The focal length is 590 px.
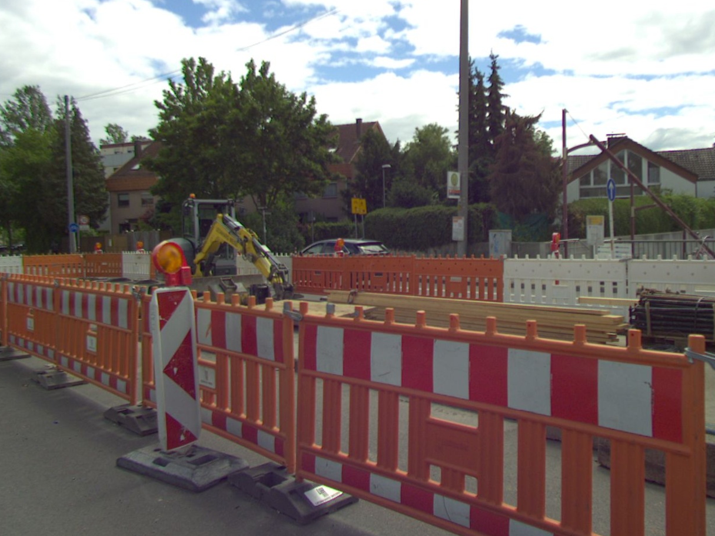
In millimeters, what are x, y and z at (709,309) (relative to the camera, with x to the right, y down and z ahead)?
(3538, 412, 5714)

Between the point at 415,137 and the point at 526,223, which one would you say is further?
the point at 415,137

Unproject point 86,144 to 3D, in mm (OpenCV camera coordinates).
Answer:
(-24022, -10714, 53204)

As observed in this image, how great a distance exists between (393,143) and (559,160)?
24.2m

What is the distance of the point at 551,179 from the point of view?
70.7ft

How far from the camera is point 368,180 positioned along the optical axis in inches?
1676

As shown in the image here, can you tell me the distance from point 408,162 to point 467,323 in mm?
39935

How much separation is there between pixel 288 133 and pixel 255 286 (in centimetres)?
2225

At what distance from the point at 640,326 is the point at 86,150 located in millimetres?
56044

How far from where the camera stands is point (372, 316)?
8.27 meters

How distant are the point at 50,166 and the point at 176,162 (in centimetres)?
2668

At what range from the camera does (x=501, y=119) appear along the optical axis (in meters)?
27.5

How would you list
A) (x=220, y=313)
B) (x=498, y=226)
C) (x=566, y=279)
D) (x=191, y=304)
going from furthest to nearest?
1. (x=498, y=226)
2. (x=191, y=304)
3. (x=220, y=313)
4. (x=566, y=279)

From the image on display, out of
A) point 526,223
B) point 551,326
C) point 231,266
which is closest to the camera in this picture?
point 551,326

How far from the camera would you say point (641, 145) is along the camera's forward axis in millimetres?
37307

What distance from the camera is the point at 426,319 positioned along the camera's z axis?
8.24m

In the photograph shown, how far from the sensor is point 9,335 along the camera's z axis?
823 cm

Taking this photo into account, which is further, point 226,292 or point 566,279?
point 226,292

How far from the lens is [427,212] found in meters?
22.4

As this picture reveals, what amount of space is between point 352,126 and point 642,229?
1226 inches

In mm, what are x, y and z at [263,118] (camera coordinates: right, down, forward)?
(-4629, -7234, 29221)

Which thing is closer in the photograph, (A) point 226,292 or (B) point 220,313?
(B) point 220,313

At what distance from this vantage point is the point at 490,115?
89.4 feet
